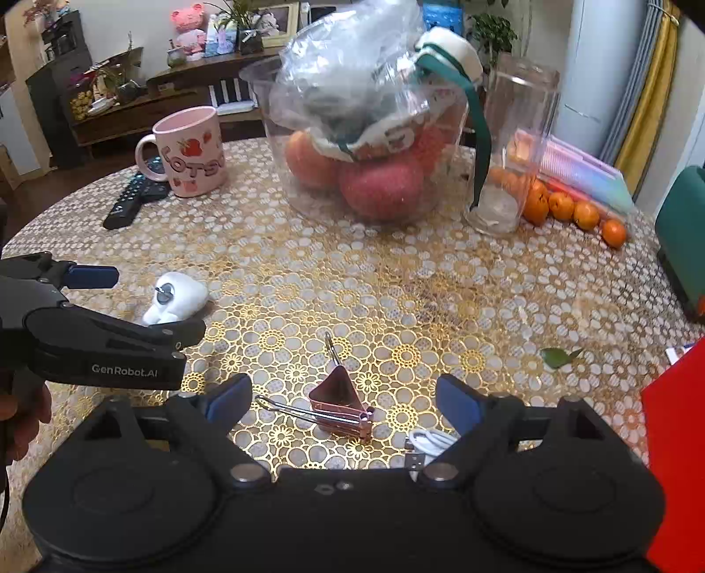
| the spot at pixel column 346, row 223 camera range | 12.4 inches |
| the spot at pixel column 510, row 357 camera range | 8.6 inches |
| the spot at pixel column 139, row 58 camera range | 52.7 inches |
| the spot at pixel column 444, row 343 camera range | 9.0 inches |
